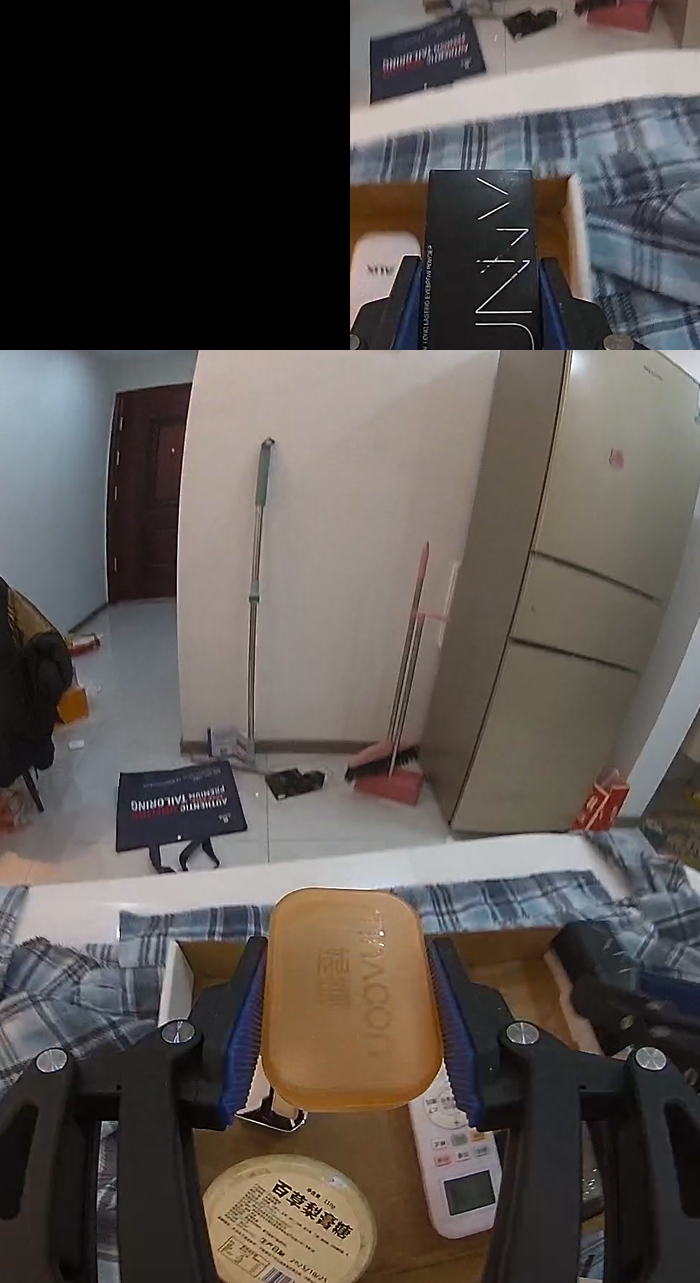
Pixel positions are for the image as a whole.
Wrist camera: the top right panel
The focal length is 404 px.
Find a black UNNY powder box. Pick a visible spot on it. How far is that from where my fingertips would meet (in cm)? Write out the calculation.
Where the fingertips would meet: pixel (478, 275), depth ≈ 12.9 cm
Black UNNY powder box: pixel (482, 275), depth ≈ 11.2 cm
Ahead = object depth - fingertip depth = 11.2 - 12.9 = -1.7 cm
Right of the fingertips ≈ 0.1 cm
Down from the fingertips ≈ -0.5 cm
Total distance = sqrt(ahead^2 + right^2 + down^2) = sqrt((-1.7)^2 + 0.1^2 + (-0.5)^2) = 1.8 cm
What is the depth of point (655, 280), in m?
0.185
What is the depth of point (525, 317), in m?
0.106
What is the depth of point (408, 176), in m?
0.263
